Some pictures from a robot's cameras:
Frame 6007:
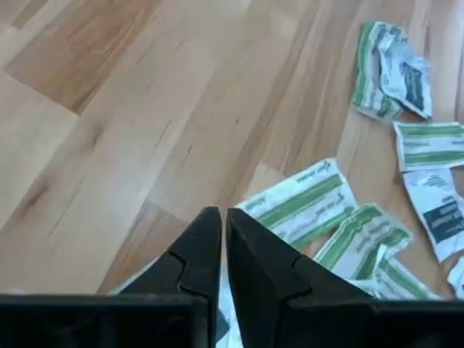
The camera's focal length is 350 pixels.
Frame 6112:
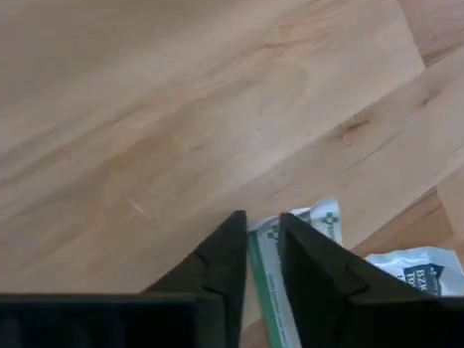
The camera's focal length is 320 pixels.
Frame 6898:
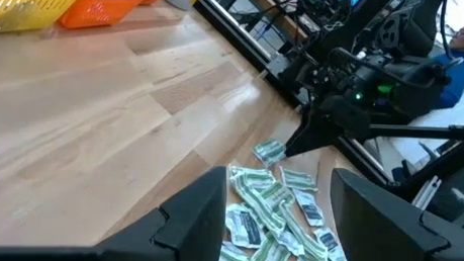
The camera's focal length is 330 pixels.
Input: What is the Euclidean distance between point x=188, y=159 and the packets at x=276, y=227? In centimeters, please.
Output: 12.3cm
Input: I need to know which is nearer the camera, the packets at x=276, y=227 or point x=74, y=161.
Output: Point x=74, y=161
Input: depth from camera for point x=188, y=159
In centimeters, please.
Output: 35.4cm
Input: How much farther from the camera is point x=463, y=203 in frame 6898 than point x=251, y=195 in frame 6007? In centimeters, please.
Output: 213.7cm
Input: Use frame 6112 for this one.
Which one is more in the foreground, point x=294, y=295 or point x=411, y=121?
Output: Point x=294, y=295
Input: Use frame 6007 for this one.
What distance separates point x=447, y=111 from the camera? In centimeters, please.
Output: 28.5cm
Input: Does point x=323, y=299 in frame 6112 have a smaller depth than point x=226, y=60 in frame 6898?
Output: Yes
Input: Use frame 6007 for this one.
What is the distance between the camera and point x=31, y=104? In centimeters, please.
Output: 14.4cm
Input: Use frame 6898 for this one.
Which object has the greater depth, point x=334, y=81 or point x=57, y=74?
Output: Point x=334, y=81
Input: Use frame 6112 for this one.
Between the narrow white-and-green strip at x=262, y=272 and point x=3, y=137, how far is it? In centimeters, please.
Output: 8.3cm
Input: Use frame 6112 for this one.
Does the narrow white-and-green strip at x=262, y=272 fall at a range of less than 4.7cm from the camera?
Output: No
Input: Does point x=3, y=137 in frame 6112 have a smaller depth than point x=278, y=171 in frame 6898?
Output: Yes
